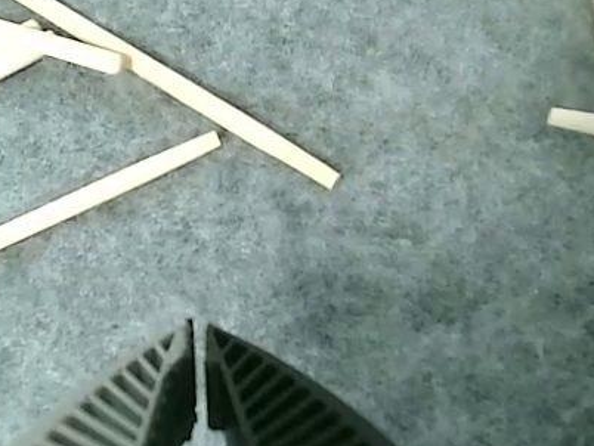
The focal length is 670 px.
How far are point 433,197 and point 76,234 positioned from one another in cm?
10.3

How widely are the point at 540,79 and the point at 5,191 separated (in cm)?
15.5

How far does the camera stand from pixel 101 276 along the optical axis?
194mm

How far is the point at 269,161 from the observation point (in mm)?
190

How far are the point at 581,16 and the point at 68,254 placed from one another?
6.10 inches

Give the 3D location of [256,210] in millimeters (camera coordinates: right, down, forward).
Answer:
(-12, -4, 192)

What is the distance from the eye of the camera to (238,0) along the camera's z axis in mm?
188

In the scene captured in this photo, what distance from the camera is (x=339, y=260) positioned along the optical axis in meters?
0.19

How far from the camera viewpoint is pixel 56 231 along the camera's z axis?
0.19 meters

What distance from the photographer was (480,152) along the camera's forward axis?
18.5cm

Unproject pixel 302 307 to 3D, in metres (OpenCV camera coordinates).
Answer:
(0.001, 0.024, 0.192)

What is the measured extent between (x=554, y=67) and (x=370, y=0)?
52 mm

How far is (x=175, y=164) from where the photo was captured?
191mm

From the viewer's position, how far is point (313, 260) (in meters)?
0.19

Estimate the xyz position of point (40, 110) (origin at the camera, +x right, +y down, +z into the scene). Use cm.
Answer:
(-7.5, -3.3, 19.4)

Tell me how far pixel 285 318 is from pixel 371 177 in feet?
0.15

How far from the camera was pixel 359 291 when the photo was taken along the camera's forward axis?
0.19 metres

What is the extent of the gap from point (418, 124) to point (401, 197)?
20 mm
